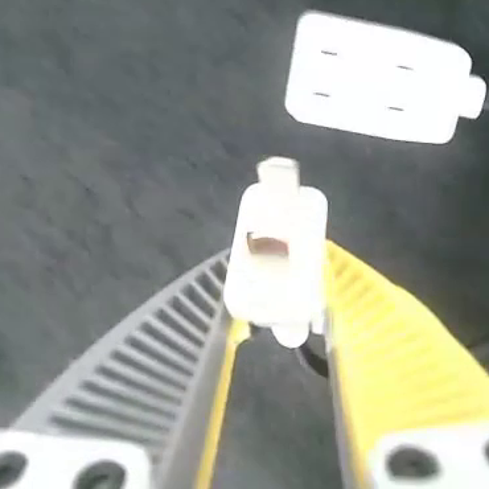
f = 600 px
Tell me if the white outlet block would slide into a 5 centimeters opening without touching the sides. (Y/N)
Y

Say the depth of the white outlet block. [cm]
17.2

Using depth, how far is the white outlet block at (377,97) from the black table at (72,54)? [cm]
9.6

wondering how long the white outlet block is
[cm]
6.0

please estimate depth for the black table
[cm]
18.9

